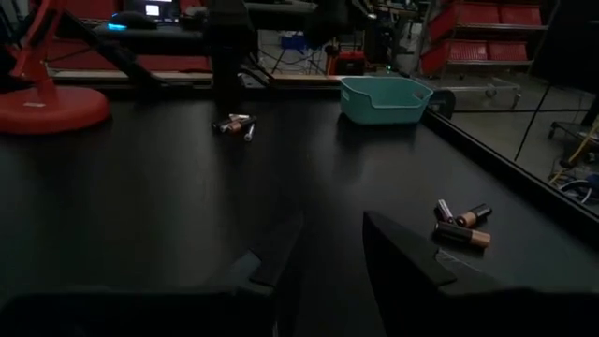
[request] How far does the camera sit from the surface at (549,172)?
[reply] I'd say 212 cm.
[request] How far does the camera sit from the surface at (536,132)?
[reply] I'd say 277 cm.
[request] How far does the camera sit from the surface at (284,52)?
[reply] I'd say 343 cm.
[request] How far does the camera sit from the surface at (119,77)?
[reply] I'd say 58 cm.
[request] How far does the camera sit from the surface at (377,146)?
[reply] I'd say 47 cm.
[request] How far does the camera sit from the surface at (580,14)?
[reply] I'd say 296 cm.
